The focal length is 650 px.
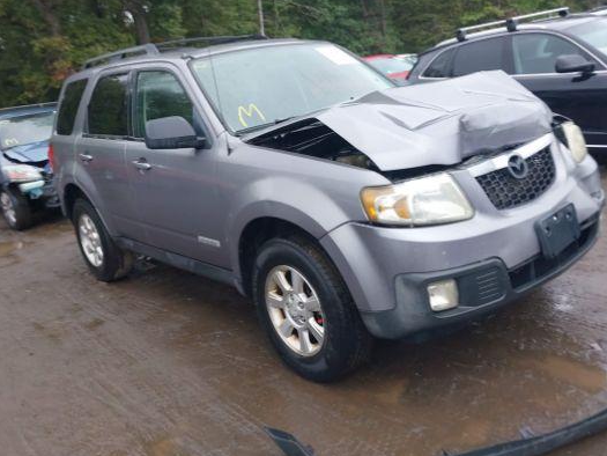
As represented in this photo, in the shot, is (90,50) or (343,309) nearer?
(343,309)

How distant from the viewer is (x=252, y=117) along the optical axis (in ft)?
13.6

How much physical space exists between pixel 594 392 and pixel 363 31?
110 feet

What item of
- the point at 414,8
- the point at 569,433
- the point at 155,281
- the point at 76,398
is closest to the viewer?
the point at 569,433

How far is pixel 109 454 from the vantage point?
330 cm

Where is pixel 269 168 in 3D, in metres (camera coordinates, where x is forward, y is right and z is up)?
(3.56, -0.18, 0.33)

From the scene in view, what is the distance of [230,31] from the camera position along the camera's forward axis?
23906 millimetres

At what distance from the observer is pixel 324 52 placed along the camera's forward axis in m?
4.91

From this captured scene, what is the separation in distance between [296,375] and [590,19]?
19.9 ft

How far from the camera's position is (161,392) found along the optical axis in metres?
3.85

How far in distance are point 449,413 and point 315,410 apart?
2.26ft

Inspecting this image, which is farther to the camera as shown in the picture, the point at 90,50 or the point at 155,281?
the point at 90,50

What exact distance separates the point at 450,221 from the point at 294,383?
1341 mm

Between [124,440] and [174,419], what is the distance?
27 cm

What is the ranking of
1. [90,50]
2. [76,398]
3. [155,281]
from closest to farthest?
[76,398]
[155,281]
[90,50]

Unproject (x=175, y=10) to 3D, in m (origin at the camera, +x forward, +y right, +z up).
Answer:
(20.02, -3.95, 6.67)

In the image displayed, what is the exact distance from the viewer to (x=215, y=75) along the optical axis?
4326mm

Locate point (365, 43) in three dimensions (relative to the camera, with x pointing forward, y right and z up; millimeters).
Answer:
(34417, 3312, 9785)

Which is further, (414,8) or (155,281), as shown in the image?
(414,8)

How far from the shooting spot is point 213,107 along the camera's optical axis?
13.5 feet

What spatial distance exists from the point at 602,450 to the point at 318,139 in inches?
81.7

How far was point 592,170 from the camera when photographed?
153 inches

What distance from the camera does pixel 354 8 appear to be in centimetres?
3530
